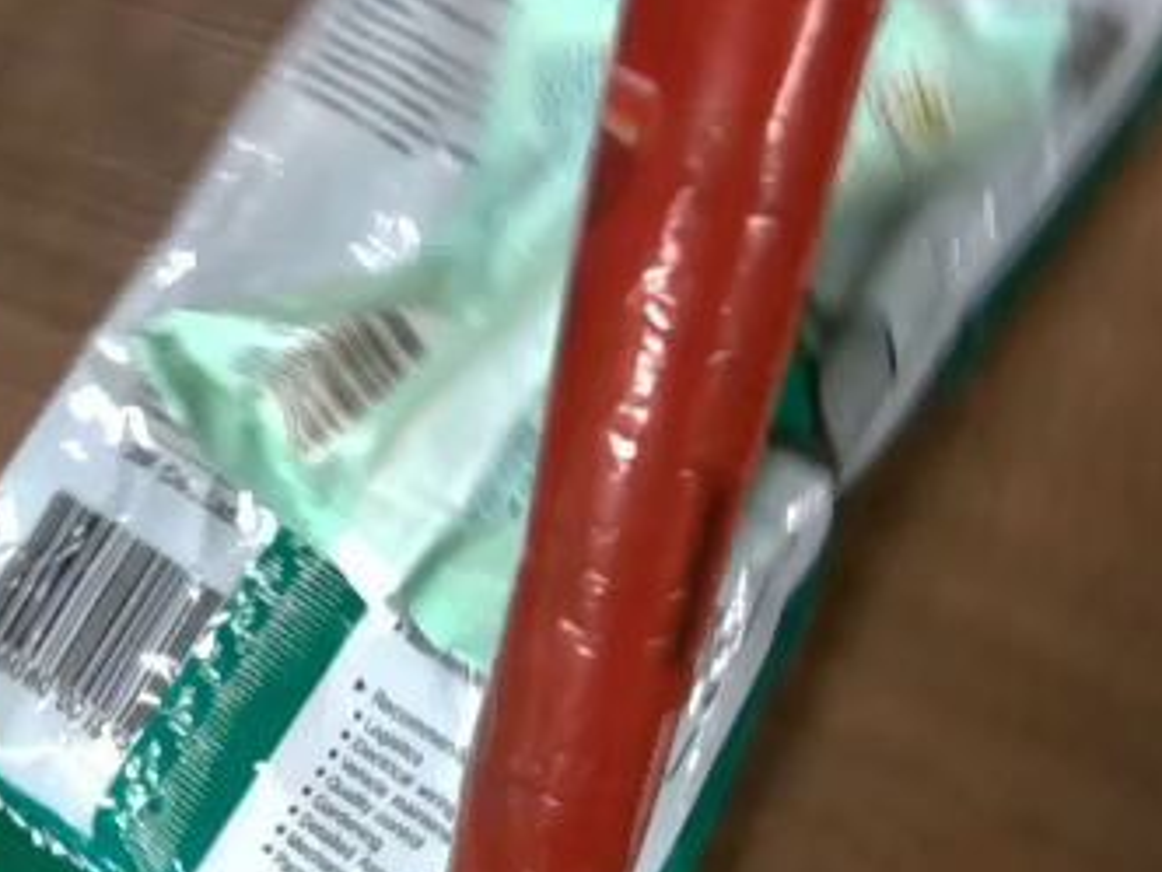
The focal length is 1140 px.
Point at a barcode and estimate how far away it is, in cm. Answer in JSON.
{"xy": [92, 618], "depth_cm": 18.7}
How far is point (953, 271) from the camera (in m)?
0.16
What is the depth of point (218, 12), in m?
0.22
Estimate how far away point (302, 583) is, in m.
0.18
